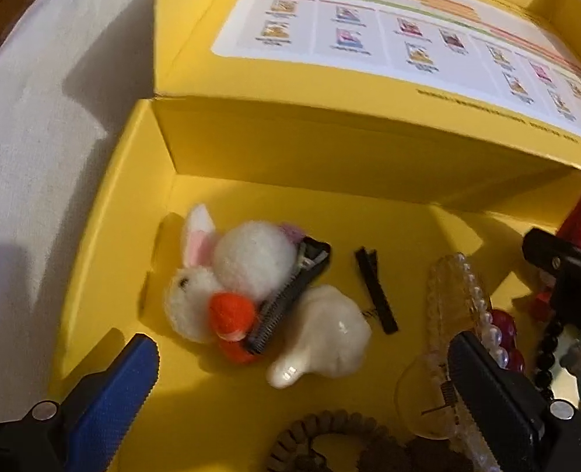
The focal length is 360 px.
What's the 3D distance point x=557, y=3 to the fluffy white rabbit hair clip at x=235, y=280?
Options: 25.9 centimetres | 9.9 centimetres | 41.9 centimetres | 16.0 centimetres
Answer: 41.9 centimetres
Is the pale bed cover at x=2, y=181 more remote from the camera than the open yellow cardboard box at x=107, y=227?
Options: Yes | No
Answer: Yes
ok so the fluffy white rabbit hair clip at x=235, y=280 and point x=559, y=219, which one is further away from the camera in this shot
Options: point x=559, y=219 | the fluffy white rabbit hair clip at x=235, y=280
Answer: point x=559, y=219
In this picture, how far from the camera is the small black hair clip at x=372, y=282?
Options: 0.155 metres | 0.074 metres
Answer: 0.155 metres
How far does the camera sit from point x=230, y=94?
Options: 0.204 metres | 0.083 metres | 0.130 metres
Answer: 0.130 metres
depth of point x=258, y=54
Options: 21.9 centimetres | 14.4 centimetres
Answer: 14.4 centimetres
